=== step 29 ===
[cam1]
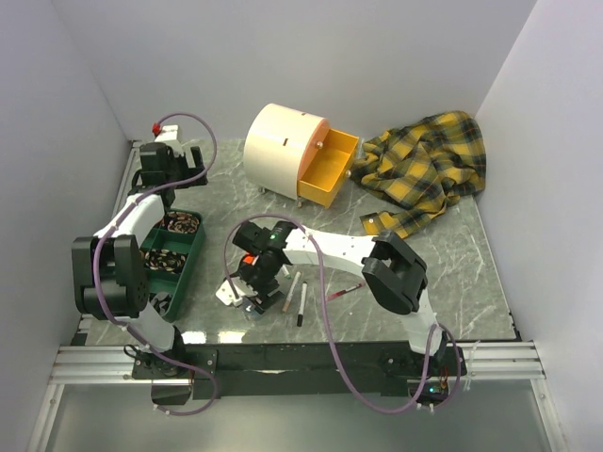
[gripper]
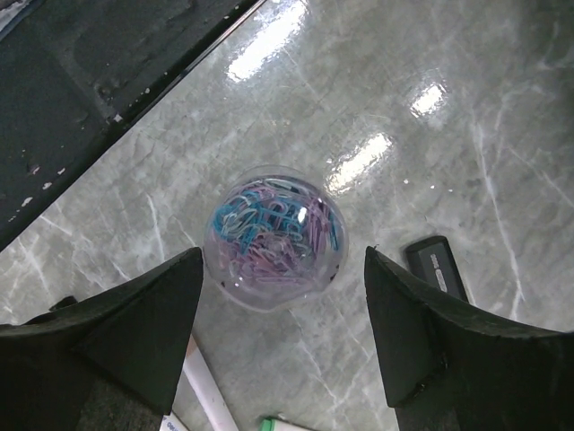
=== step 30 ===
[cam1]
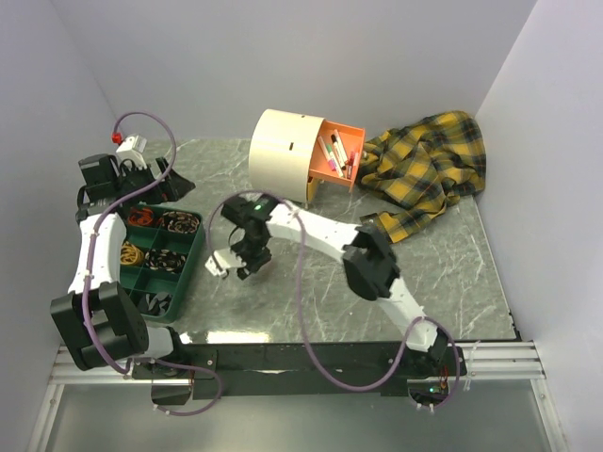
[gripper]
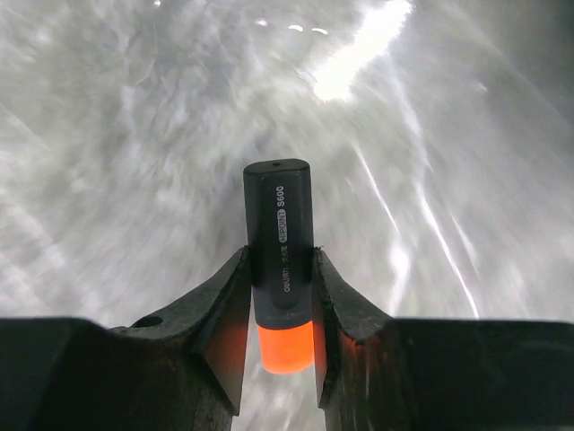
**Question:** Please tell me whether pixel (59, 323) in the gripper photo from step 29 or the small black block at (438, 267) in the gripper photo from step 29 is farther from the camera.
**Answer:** I think the small black block at (438, 267) in the gripper photo from step 29.

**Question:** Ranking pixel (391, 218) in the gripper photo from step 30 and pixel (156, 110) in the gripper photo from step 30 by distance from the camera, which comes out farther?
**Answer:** Pixel (391, 218) in the gripper photo from step 30, by depth.

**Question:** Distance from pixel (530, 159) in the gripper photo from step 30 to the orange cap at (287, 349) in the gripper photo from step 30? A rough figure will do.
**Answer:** It comes to 163 millimeters.

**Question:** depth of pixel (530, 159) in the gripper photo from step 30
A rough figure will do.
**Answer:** I'd estimate 190 millimeters.

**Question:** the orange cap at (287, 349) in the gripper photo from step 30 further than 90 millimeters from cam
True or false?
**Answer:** True

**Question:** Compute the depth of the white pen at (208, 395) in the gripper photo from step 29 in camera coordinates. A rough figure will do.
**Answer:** It's roughly 204 millimeters from the lens.

